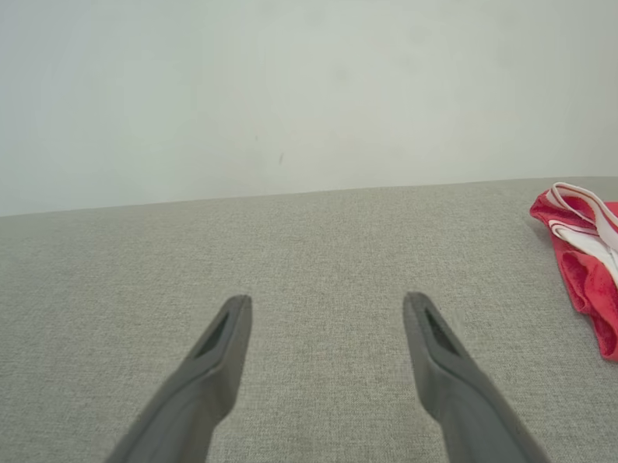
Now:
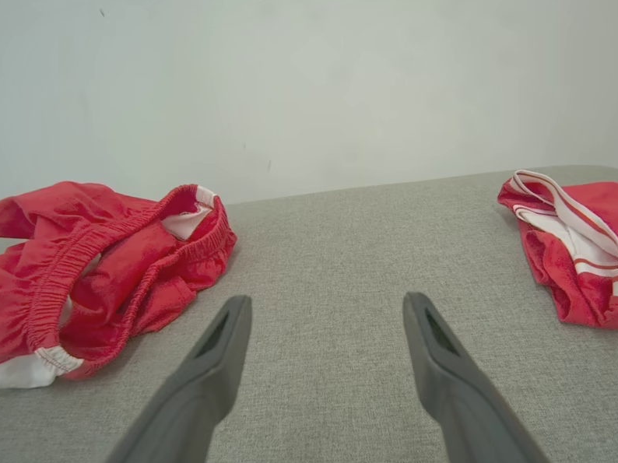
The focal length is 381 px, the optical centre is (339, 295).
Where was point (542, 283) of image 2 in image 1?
[582, 312]
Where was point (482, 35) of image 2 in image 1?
[517, 33]
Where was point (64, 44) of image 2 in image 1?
[76, 20]
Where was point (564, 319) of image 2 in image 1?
[608, 356]
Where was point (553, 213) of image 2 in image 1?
[594, 232]
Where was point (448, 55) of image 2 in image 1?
[479, 52]
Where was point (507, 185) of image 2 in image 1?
[542, 197]
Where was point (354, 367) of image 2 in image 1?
[372, 397]
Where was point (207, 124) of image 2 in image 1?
[221, 111]
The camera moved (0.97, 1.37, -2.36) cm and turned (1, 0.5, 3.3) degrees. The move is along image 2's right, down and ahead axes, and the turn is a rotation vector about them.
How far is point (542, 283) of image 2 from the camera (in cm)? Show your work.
Match in image 1: (582, 312)
Lens distortion: small
With the camera's turn undone = (582, 312) rotated by (-1, -0.5, -3.3) degrees = (578, 305)
Shift in x = 578 - 542 = 36 px
Pixels from centre = 578 - 339 = 239 px
Depth = (focal length * move right - pixels from centre * move ahead) / shift = (381 * 0.97 - 239 * (-2.36)) / 36 = (369.57 - (-564.04)) / 36 = 933.61 / 36 = 25.9 cm
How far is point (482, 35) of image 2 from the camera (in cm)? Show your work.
Match in image 1: (517, 33)
Lens distortion: small
With the camera's turn undone = (517, 33) rotated by (-1, -0.5, -3.3) degrees = (496, 34)
Shift in x = 496 - 482 = 14 px
Pixels from centre = 496 - 339 = 157 px
Depth = (focal length * move right - pixels from centre * move ahead) / shift = (381 * 0.97 - 157 * (-2.36)) / 14 = (369.57 - (-370.52)) / 14 = 740.09 / 14 = 52.9 cm
